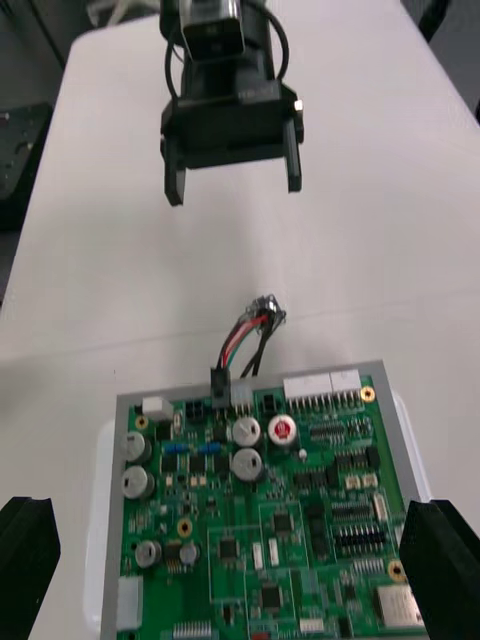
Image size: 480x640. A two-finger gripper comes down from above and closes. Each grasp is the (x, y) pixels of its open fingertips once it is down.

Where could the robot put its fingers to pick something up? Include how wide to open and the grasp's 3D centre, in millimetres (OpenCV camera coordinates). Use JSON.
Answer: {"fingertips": [[245, 390], [258, 518]], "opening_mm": 80, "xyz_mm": [11, 83, 252]}

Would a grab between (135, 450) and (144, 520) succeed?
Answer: Yes

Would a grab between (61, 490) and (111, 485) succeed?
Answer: No

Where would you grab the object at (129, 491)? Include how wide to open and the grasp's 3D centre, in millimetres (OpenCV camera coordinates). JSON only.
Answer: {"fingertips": [[132, 516], [151, 452]], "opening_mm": 40, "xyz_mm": [-60, 106, 255]}

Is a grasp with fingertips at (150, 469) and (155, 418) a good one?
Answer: No

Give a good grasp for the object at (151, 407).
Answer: [[161, 436], [162, 389]]

